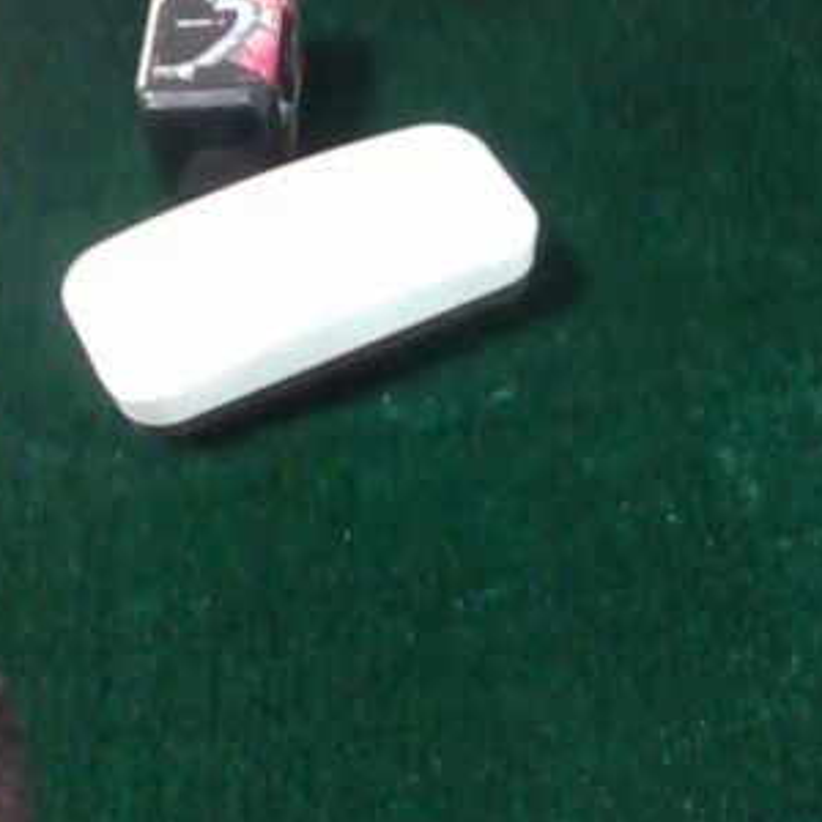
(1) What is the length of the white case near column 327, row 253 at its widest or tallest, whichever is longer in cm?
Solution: 13.0 cm
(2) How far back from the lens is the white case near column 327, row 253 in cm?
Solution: 47.4 cm
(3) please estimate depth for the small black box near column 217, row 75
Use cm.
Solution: 50.8 cm
